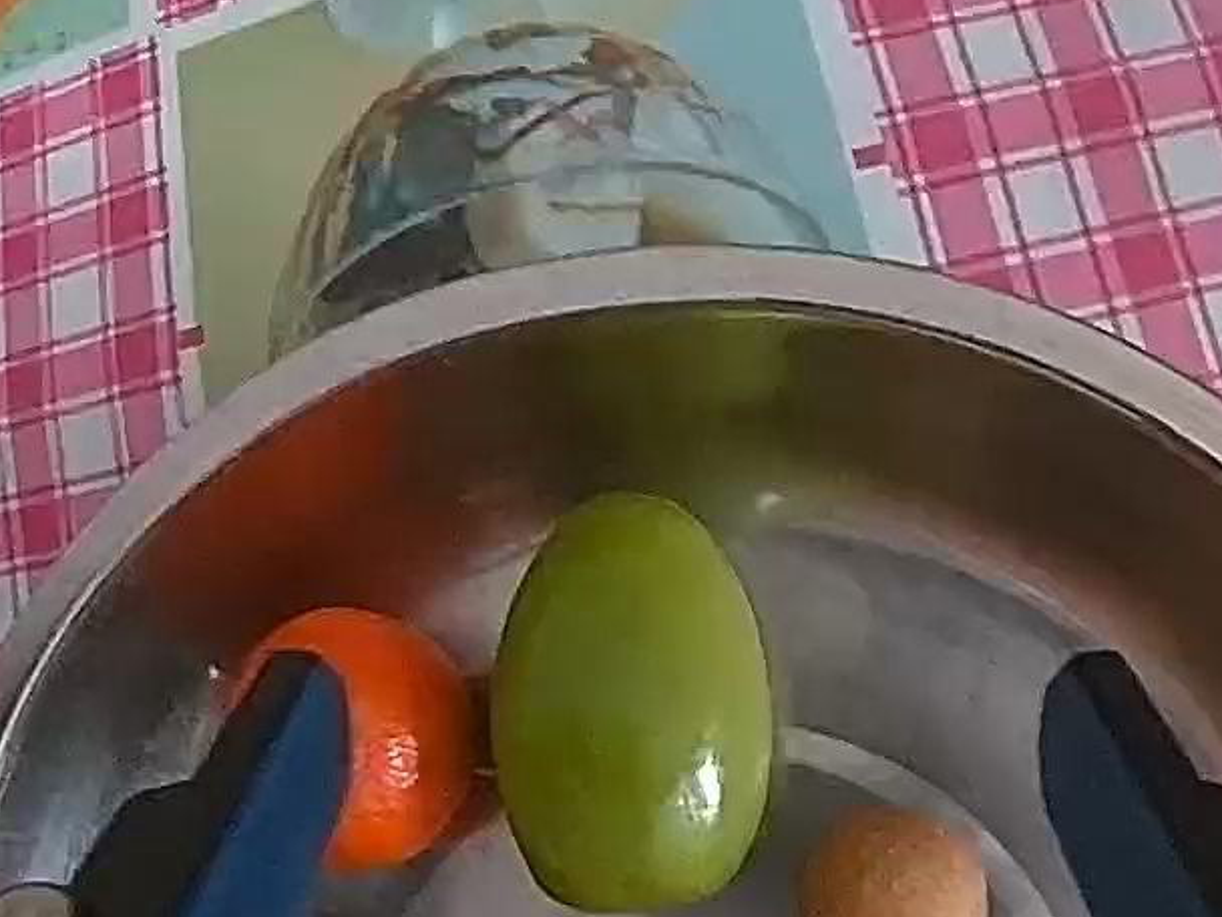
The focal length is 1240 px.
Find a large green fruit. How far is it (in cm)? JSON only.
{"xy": [630, 680], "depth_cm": 15.0}
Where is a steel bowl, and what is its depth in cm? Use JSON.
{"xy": [943, 481], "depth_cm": 16.8}
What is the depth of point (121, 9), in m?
0.22
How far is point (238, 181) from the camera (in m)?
0.21
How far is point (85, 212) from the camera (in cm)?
21.5
